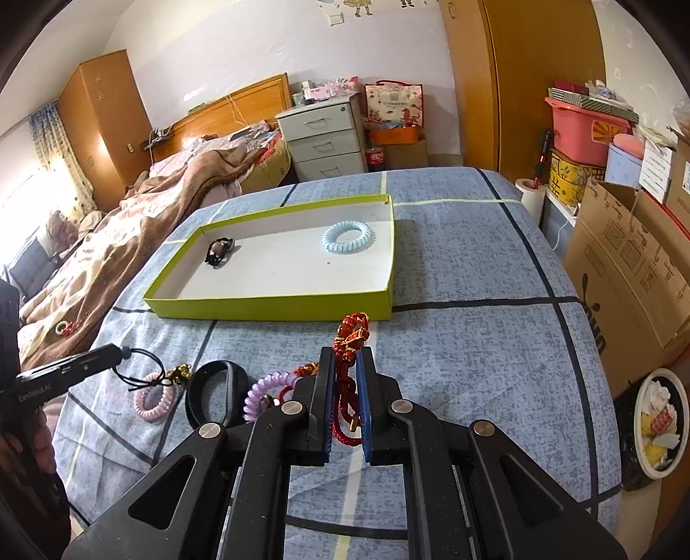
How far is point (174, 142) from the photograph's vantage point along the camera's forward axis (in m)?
1.665

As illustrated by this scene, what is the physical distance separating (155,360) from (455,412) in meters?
0.272

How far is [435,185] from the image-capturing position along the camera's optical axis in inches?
13.22

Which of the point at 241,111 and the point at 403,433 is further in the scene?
the point at 241,111

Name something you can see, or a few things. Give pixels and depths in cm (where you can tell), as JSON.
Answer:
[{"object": "red braided bracelet", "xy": [350, 340]}, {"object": "gold charm", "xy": [180, 373], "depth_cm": 19.4}]

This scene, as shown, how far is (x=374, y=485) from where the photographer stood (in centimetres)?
11.9

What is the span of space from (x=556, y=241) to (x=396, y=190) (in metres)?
0.823

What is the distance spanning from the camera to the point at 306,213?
0.311 meters

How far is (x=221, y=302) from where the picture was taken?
0.215 meters

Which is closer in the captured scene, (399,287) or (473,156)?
(399,287)

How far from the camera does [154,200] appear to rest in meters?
1.046

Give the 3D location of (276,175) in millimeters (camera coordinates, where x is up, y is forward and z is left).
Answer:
(582, 1233, 339)

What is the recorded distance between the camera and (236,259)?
31.0cm

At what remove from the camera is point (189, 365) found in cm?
20.0

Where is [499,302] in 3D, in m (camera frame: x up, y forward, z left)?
(-0.010, 0.185, -0.125)

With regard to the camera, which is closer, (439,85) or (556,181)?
(556,181)

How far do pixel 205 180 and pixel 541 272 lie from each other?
97.5 cm

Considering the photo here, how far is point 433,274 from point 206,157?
45.45 inches
